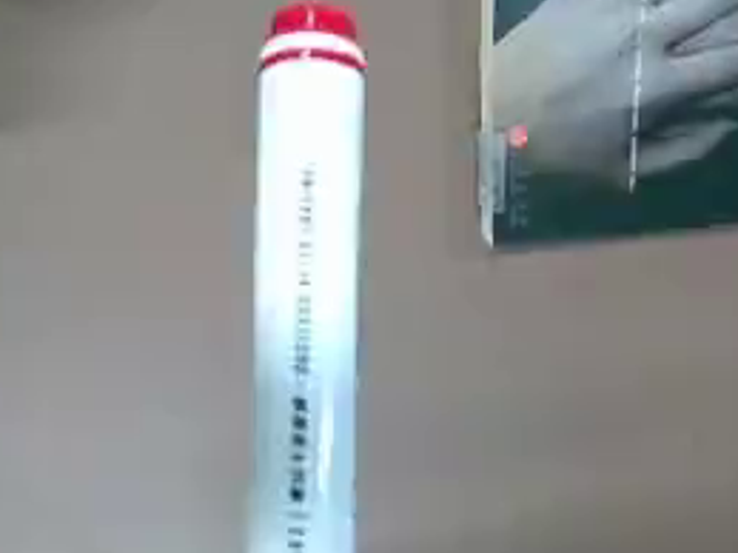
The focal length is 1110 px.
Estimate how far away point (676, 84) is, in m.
0.476
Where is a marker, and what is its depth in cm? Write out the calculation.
Pixel: (314, 66)
Edge pixels: (250, 536), (352, 538)
Span in pixels = sqrt((352 - 250)^2 + (538 - 536)^2) = 102 px
Physical span: about 1.3 cm
Depth = focal length * physical span / span in pixels = 1110 * 1.3 / 102 = 14.1 cm
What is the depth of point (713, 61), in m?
0.475
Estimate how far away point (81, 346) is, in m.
0.486
